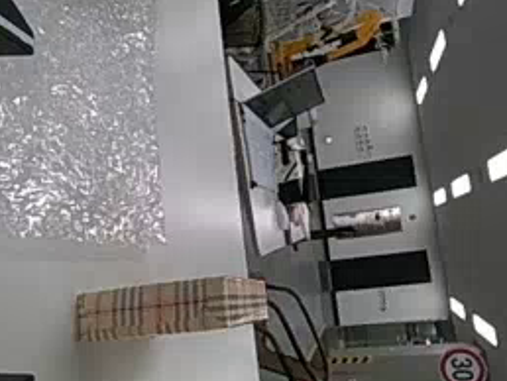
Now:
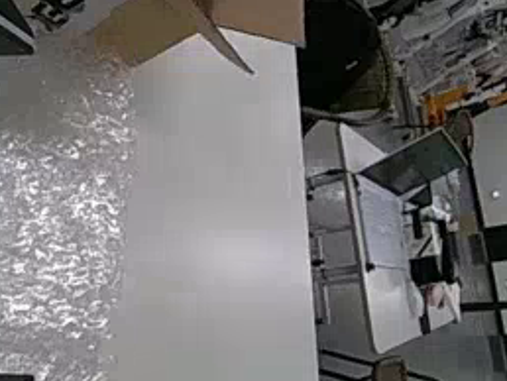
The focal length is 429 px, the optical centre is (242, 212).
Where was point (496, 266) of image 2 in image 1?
[325, 203]
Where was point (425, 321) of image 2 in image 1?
[288, 234]
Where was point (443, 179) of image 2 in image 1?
[306, 114]
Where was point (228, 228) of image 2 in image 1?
[192, 124]
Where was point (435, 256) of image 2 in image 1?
[298, 179]
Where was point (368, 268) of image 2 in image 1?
[252, 185]
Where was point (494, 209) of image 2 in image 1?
[327, 153]
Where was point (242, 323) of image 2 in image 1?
[205, 199]
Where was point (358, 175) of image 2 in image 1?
[243, 105]
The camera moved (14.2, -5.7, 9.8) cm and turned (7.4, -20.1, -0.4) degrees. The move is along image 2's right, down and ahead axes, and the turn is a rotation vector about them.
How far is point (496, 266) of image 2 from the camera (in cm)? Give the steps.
Match in image 1: (325, 203)
Lens distortion: small
With the camera's turn undone = (325, 203) rotated by (-7.4, 20.1, 0.4) degrees = (502, 263)
Shift in x = 502 - 496 = 6 px, too small to triangulate
Depth ≈ 866.7 cm
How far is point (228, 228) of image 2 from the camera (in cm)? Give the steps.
Match in image 1: (192, 124)
Lens distortion: small
With the camera's turn undone = (192, 124) rotated by (-7.4, 20.1, 0.4) degrees = (345, 180)
Shift in x = 345 - 228 = 117 px
Pixels from centre = 345 - 242 = 103 px
Depth = (focal length · move right - pixels from centre · move ahead) / shift = (429 · 14.2 - 103 · 9.8) / 117 = (6091.8 - 1009.4) / 117 = 5082.4 / 117 = 43.4 cm
